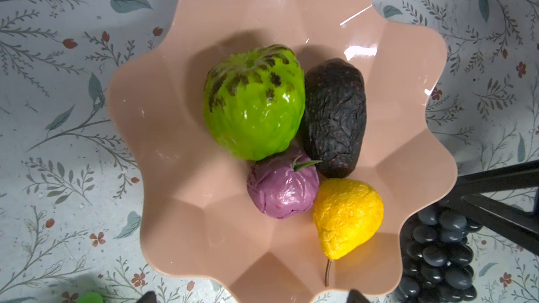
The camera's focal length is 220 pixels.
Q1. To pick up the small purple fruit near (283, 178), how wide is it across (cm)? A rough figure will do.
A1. 5 centimeters

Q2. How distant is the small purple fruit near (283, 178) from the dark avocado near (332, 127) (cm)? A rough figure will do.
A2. 5 centimeters

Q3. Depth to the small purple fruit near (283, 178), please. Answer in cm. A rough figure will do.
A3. 16 centimeters

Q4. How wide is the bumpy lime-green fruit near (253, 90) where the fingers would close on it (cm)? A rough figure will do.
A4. 7 centimeters

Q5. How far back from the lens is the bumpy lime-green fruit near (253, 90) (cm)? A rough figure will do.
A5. 13 centimeters

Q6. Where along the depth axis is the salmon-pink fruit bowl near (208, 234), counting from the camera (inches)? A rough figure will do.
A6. 7 inches

